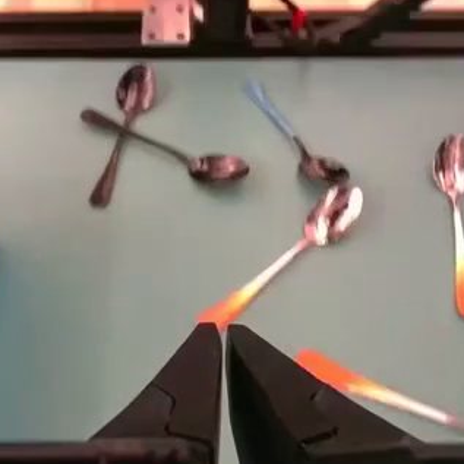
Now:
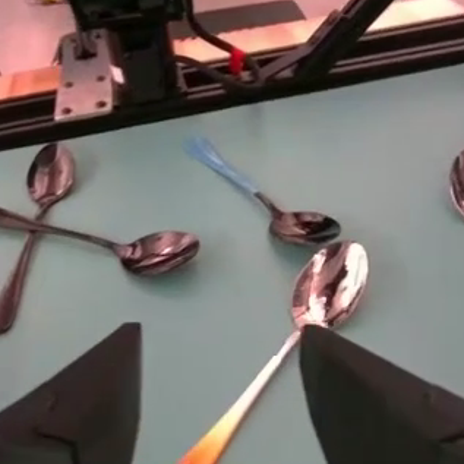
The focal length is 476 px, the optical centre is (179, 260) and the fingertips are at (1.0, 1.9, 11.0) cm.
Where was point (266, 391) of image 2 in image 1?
[280, 275]
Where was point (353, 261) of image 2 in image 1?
[353, 201]
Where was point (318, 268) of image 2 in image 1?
[328, 202]
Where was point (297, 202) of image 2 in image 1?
[323, 150]
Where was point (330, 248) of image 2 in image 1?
[339, 189]
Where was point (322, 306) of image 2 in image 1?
[326, 226]
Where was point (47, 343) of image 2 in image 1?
[134, 218]
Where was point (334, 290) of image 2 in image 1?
[336, 217]
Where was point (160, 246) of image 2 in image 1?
[223, 165]
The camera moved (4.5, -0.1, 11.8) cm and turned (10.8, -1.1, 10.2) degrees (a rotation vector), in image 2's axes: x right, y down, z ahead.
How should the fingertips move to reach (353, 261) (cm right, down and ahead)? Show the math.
Match in image 1: (353, 201)
Lens distortion: small
Corrected for the turn = (353, 201) rotated by (-10.8, 1.1, -10.2) degrees = (356, 260)
Shift in x = 356 - 353 = 3 px, too small to triangulate
Depth ≈ 24.9 cm
Right of the camera = (x - centre x) * depth / focal length = (353 - 179) * 24.9 / 476 = 9.1 cm
Down from the camera = (y - centre y) * depth / focal length = (261 - 260) * 24.9 / 476 = 0.1 cm
From the fingertips = (right, down, depth) - fingertips = (9.1, 0.1, 24.9) - (1.0, 1.9, 11.0) = (8.1, -1.8, 13.9) cm
Between the fingers? no
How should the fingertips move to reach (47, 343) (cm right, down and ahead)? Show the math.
Match in image 1: (134, 218)
Lens distortion: small
Corrected for the turn = (134, 218) rotated by (-10.8, 1.1, -10.2) degrees = (144, 315)
Shift in x = 144 - 47 = 97 px
Pixels from centre = 144 - 179 = -35 px
Depth = (focal length * move right - pixels from centre * move ahead) / shift = (476 * 4.5 - (-35) * 11.8) / 97 = (2142 - (-413)) / 97 = 2555 / 97 = 26.3 cm
Right of the camera = (x - centre x) * depth / focal length = (47 - 179) * 26.3 / 476 = -7.3 cm
Down from the camera = (y - centre y) * depth / focal length = (343 - 260) * 26.3 / 476 = 4.6 cm
From the fingertips = (right, down, depth) - fingertips = (-7.3, 4.6, 26.3) - (1.0, 1.9, 11.0) = (-8.3, 2.7, 15.3) cm
Between the fingers? no
